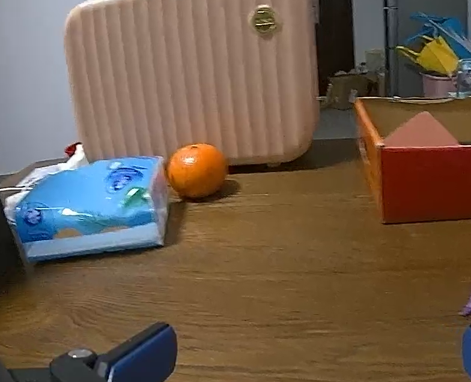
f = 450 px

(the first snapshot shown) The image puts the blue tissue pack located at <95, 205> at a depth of 370 mm.
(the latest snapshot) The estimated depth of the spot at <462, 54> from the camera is 2203 mm.
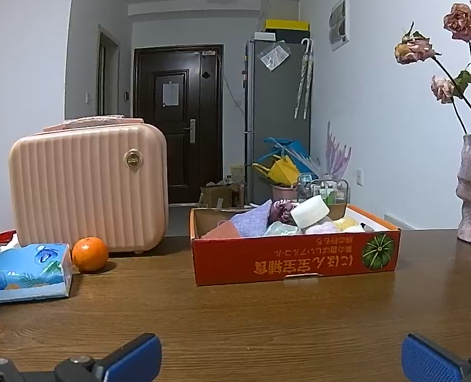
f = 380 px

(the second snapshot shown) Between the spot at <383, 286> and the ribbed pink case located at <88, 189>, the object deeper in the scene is the ribbed pink case located at <88, 189>.
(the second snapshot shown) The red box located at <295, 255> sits 534 mm from the camera.
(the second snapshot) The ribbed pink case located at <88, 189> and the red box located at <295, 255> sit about 375 mm from each other.
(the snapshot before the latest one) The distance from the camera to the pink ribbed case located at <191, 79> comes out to 498 mm.
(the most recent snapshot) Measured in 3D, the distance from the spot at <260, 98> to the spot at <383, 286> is 2798 mm.
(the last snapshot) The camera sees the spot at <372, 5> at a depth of 1761 mm.
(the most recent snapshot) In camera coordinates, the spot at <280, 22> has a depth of 3181 mm.
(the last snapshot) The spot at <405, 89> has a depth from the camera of 1472 mm.
